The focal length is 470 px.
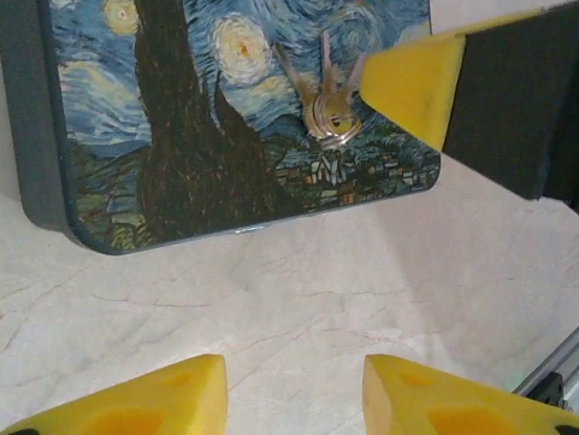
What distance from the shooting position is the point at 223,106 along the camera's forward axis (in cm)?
15.2

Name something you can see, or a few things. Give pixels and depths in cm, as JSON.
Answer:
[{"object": "tin", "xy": [154, 78], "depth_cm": 13.6}, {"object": "key", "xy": [329, 112], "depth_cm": 18.1}]

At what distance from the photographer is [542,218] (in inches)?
19.64

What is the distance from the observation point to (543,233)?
19.82 inches

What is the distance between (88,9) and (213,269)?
14.6 centimetres

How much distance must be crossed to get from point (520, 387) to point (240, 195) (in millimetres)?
453

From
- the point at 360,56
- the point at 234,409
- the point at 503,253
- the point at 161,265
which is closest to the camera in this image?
the point at 360,56

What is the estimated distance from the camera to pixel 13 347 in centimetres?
18.8

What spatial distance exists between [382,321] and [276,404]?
3.93 inches

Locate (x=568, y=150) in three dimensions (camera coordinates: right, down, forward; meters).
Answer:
(0.086, -0.021, 0.143)

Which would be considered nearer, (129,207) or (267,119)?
(129,207)

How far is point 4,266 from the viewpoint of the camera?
18.3 cm

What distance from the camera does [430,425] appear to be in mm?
65

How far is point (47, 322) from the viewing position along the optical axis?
19.5cm

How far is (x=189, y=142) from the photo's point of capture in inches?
5.68

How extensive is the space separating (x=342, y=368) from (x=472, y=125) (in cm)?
21.2

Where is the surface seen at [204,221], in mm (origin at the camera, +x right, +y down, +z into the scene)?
(-27, 1, 149)

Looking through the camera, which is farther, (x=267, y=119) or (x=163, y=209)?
(x=267, y=119)
